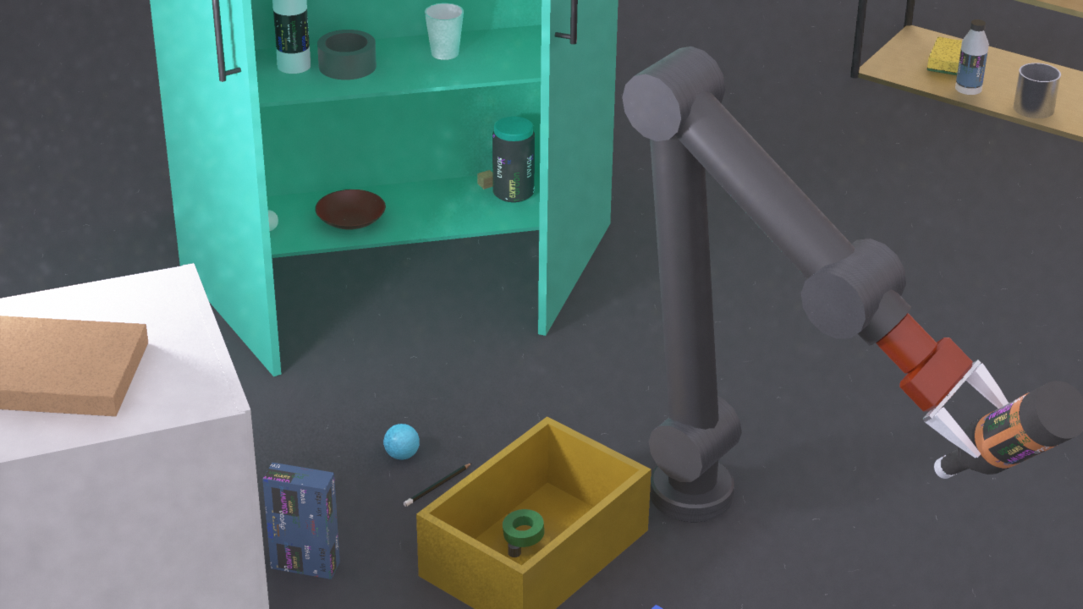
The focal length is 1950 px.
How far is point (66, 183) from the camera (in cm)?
380.4
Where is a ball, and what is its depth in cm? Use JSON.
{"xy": [401, 441], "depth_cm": 307.6}
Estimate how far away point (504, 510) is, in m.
2.99
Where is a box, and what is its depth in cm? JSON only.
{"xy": [301, 520], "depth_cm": 282.7}
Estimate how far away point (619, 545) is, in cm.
292.1
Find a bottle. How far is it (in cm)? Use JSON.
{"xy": [1019, 430], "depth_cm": 249.7}
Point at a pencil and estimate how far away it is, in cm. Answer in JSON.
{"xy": [436, 485], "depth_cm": 305.0}
